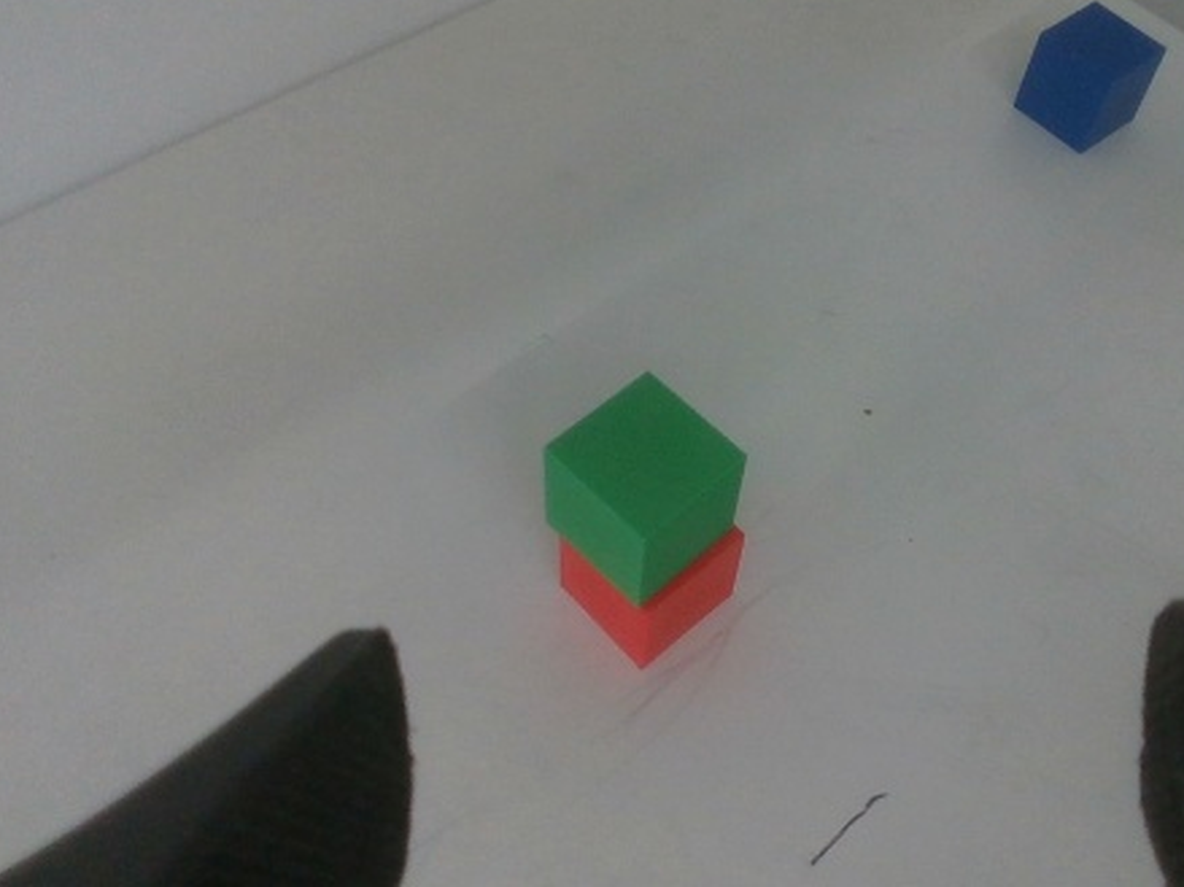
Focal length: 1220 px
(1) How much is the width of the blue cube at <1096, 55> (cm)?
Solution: 6.9 centimeters.
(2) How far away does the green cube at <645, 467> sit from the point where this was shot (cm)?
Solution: 40.8 centimeters.
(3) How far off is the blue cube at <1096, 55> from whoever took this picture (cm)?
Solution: 68.2 centimeters.
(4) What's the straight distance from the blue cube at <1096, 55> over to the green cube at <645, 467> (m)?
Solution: 0.416 meters.
